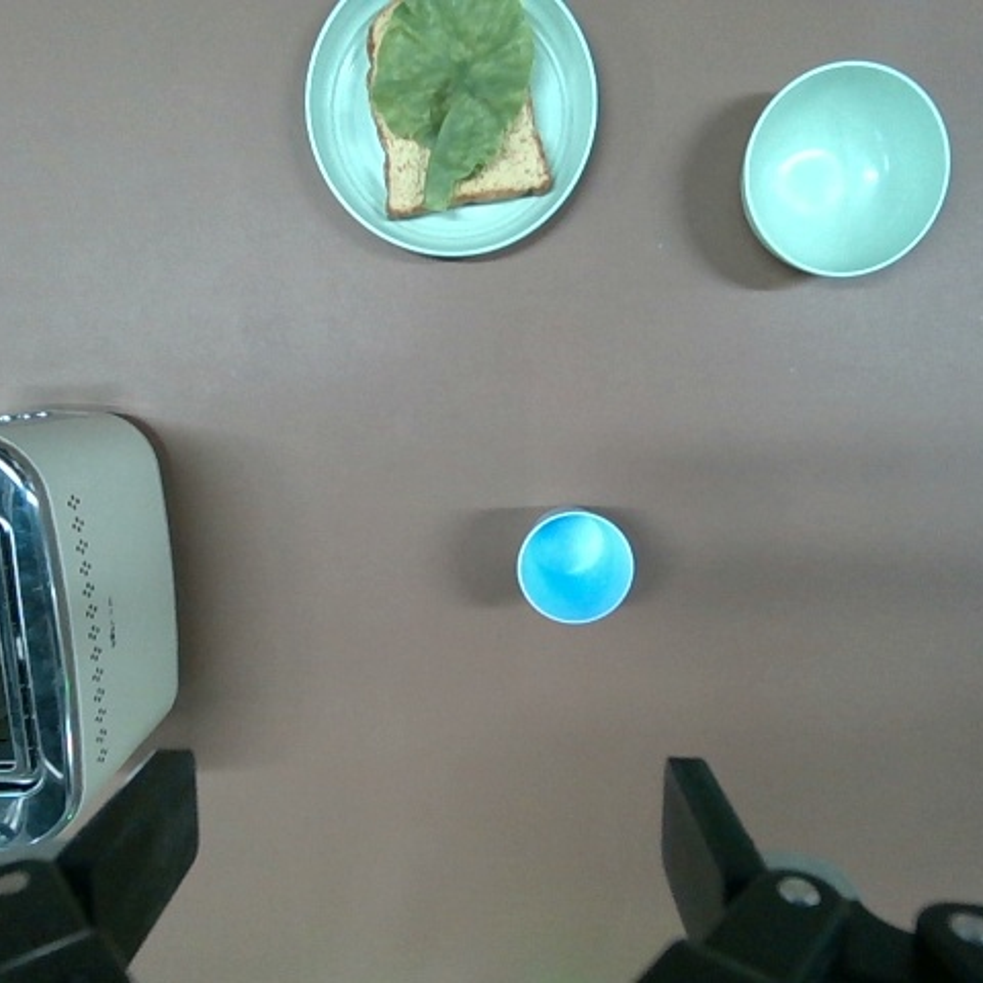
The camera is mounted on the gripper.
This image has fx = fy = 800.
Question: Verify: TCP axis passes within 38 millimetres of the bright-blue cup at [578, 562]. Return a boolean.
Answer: false

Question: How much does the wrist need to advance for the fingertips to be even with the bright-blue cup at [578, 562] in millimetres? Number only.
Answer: 437

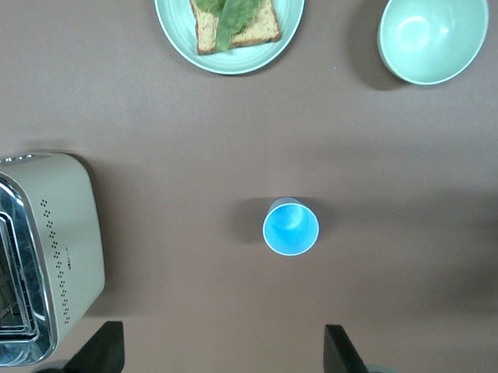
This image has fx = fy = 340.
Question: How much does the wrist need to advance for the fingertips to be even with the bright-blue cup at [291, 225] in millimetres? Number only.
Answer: 393

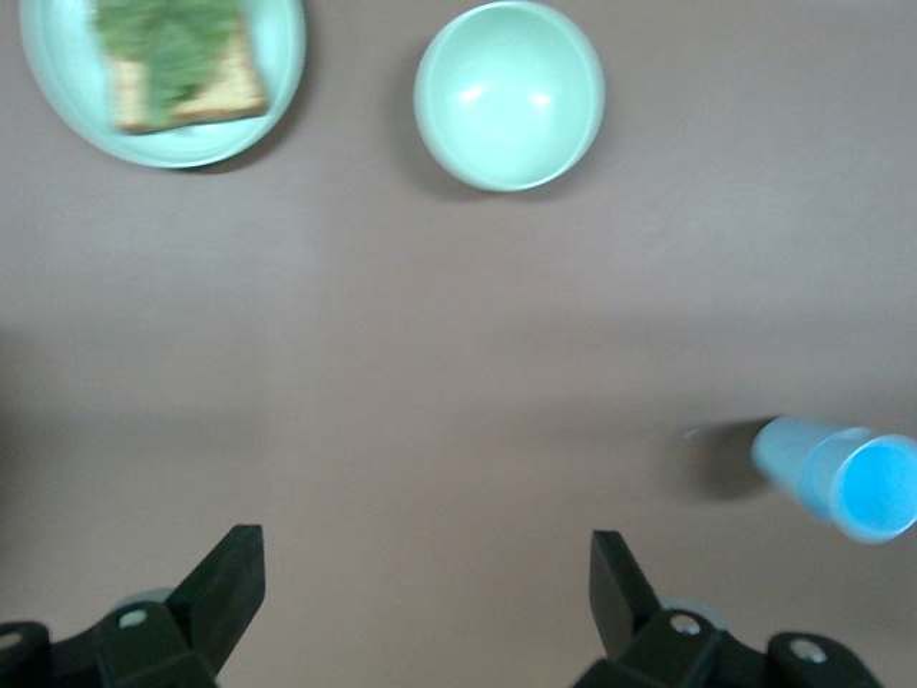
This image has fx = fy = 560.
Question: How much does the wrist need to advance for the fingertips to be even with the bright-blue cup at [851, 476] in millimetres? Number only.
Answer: 291

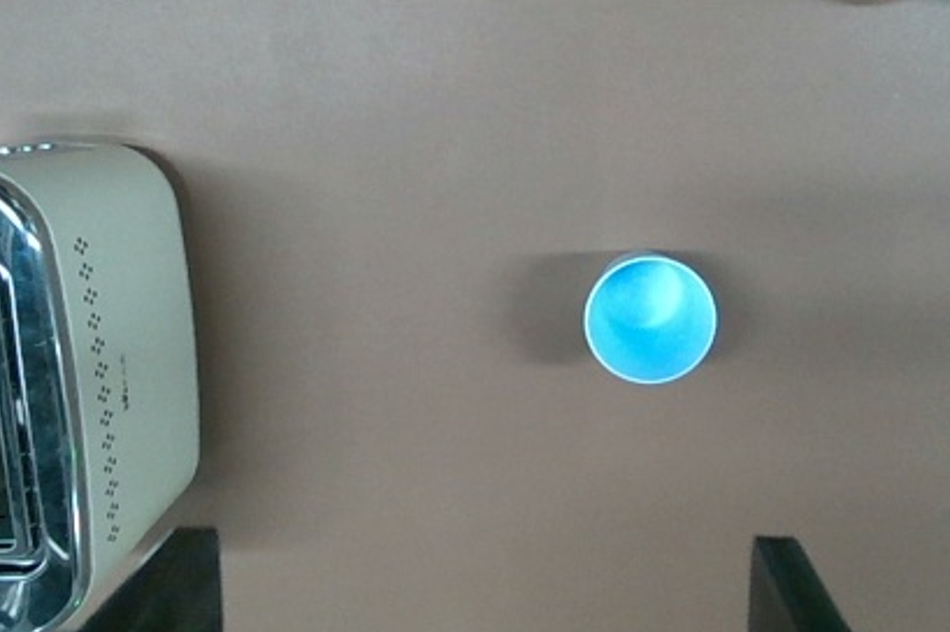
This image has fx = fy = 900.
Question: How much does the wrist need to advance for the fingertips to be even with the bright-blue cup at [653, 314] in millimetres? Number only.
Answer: 437

